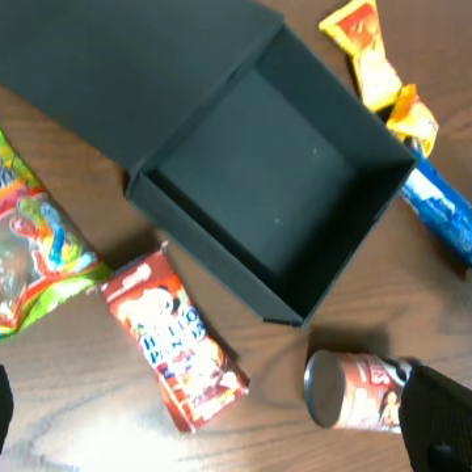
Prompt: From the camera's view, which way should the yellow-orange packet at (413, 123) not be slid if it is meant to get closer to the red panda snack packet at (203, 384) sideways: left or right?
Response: right

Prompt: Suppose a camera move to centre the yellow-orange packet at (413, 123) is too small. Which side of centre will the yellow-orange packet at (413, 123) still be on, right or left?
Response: right

